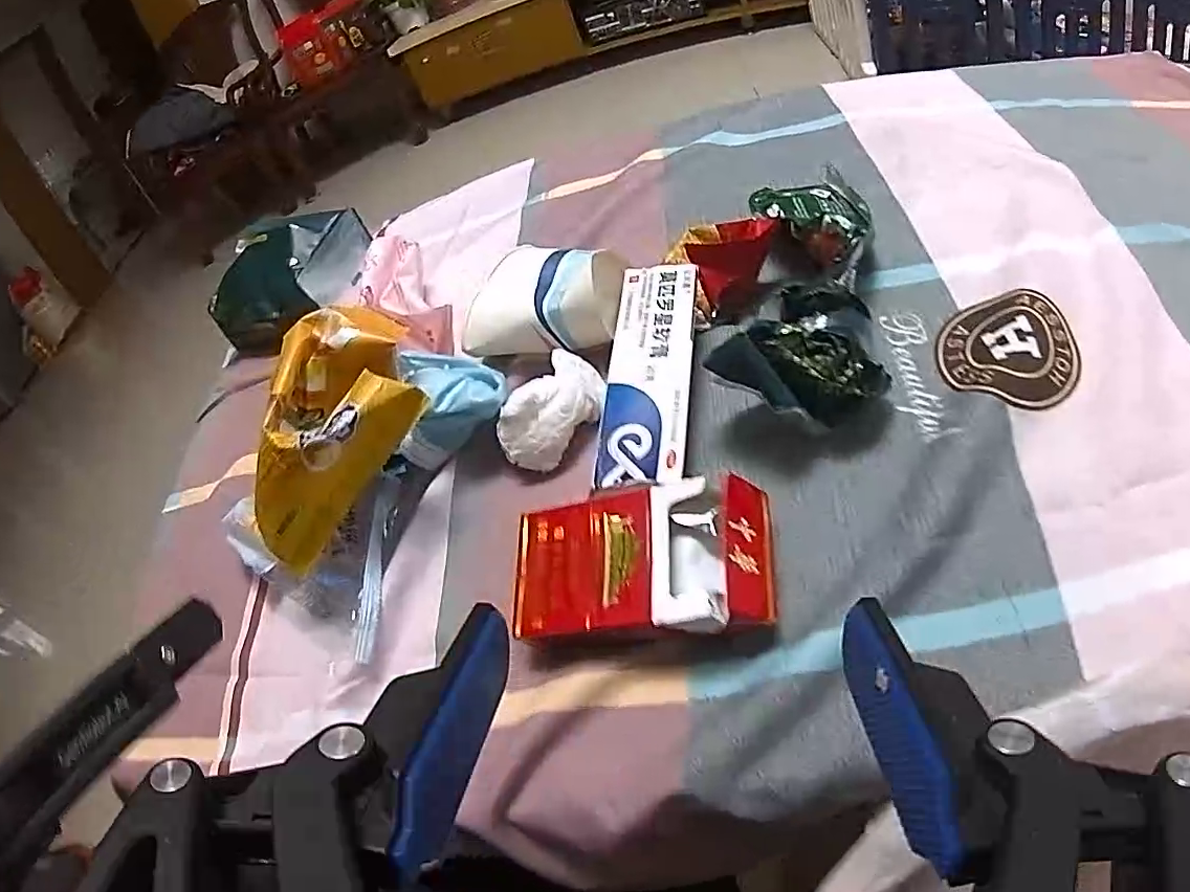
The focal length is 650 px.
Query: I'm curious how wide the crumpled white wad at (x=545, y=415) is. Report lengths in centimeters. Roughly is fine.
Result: 4 centimeters
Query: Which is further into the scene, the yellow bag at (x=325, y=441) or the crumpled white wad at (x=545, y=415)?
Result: the crumpled white wad
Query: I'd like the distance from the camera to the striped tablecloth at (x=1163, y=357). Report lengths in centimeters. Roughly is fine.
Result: 26 centimeters
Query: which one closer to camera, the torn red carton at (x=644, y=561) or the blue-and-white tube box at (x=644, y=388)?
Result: the torn red carton
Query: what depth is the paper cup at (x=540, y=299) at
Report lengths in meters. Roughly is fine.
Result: 0.34 meters
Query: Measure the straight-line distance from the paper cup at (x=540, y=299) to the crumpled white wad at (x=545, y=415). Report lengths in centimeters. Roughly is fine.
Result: 8 centimeters
